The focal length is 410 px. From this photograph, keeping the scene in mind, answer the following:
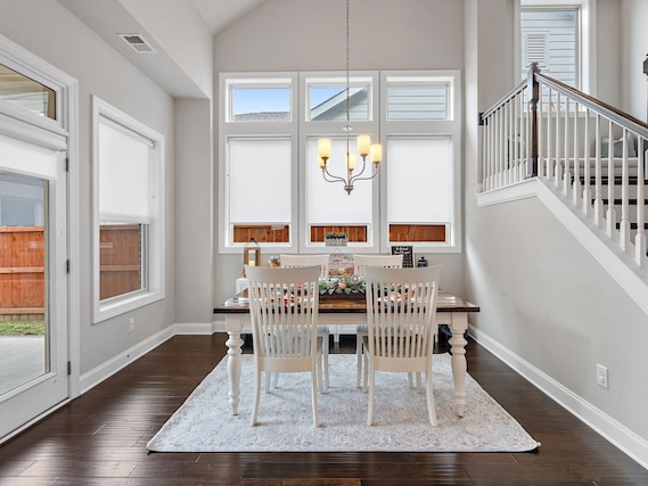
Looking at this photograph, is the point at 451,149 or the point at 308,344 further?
the point at 451,149

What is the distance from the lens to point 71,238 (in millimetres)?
3012

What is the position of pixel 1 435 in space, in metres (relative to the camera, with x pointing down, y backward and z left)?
(1.10, -2.37, 1.85)

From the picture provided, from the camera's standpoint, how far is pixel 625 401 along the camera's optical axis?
2.20 metres

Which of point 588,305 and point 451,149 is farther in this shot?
point 451,149

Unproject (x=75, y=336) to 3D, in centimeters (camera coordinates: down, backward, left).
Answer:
(69, -303, 182)

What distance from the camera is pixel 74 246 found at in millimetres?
3035

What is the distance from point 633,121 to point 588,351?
1.40m

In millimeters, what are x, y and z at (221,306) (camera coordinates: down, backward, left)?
(420, -2693, 674)

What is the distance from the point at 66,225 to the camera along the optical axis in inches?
118

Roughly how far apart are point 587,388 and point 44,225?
374 cm

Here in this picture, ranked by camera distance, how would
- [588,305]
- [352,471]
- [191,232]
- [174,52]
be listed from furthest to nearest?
[191,232], [174,52], [588,305], [352,471]

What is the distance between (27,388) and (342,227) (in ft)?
11.4

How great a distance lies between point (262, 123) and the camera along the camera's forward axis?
200 inches

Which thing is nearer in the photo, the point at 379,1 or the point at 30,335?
the point at 30,335

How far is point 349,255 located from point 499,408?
2.60m

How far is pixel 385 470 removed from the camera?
2063 millimetres

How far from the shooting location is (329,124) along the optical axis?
16.6 feet

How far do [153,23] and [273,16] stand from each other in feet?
6.88

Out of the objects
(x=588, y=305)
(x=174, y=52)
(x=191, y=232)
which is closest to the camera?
(x=588, y=305)

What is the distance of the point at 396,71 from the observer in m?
5.00

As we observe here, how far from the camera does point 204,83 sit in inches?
184

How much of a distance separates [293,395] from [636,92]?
17.1ft
